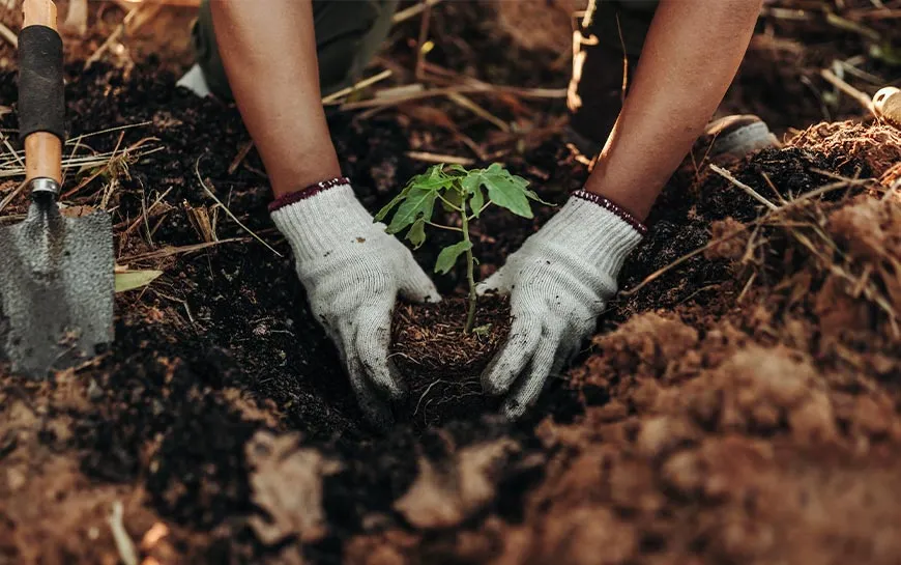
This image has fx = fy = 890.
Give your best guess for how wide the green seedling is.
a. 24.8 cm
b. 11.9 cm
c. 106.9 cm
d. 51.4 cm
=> b. 11.9 cm
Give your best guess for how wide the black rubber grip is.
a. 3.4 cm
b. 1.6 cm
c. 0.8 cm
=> a. 3.4 cm
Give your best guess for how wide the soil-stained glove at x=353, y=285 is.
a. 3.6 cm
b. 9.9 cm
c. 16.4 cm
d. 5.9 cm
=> b. 9.9 cm
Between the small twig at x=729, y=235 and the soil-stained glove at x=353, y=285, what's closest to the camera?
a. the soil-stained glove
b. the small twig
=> b. the small twig
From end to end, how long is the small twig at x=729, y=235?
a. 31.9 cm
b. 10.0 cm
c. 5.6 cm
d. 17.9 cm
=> d. 17.9 cm
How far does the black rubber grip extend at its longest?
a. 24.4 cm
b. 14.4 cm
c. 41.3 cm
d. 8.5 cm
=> d. 8.5 cm
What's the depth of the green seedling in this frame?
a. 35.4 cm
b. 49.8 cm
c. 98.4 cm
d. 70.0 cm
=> d. 70.0 cm
